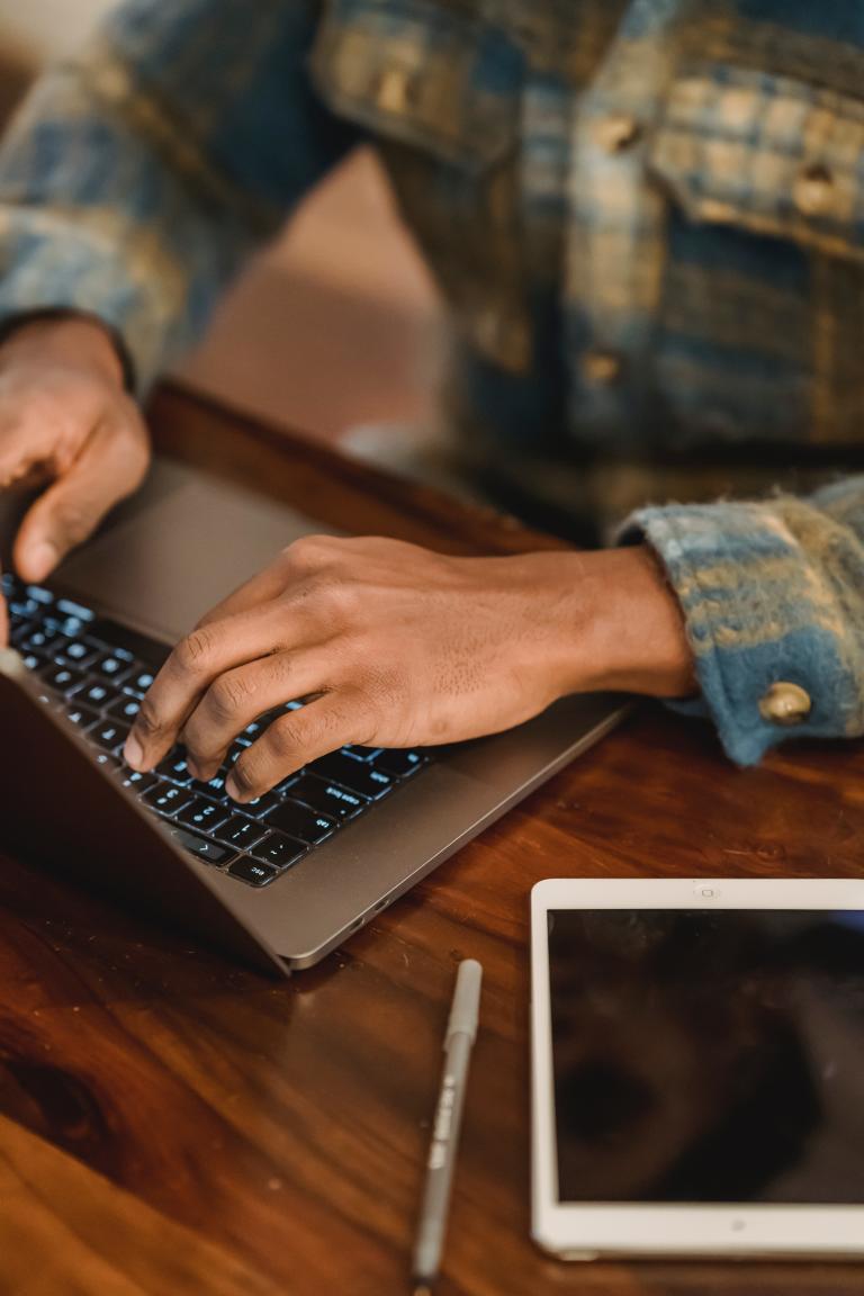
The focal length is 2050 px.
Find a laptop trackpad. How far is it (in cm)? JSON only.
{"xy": [180, 548], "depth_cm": 83.7}
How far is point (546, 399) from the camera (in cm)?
104.9
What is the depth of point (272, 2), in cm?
101.4
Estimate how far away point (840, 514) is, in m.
0.744
